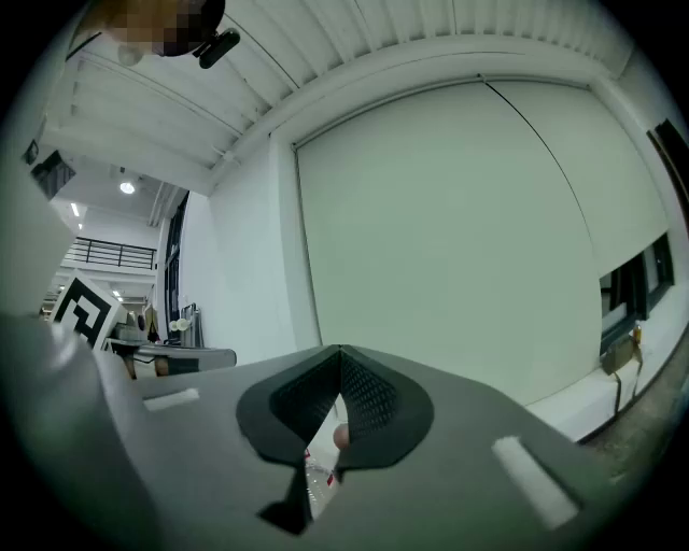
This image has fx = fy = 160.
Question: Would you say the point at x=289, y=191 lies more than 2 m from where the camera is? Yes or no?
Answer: no

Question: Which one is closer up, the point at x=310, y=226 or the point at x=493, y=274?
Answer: the point at x=493, y=274

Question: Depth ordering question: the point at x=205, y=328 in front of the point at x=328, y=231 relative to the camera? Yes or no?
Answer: no

